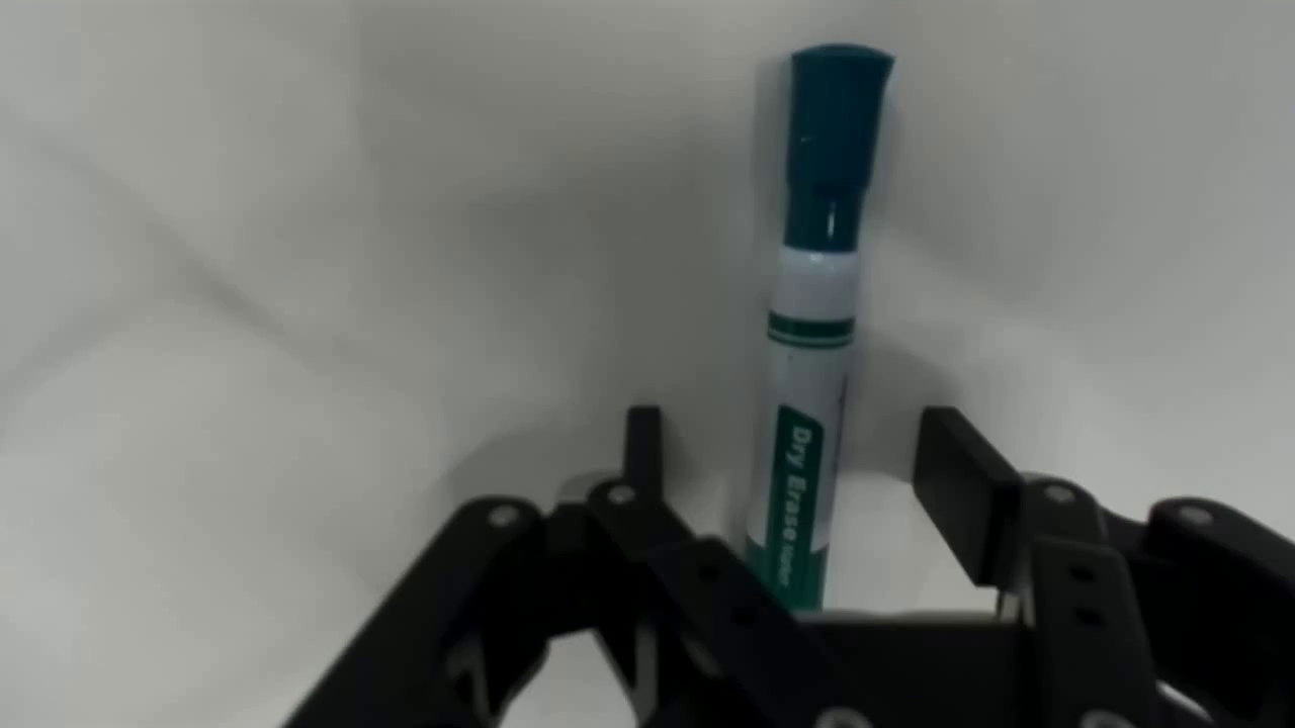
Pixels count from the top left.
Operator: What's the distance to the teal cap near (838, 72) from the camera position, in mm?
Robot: 130
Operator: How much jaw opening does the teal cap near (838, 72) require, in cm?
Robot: 1.6
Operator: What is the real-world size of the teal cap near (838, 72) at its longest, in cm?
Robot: 3.6
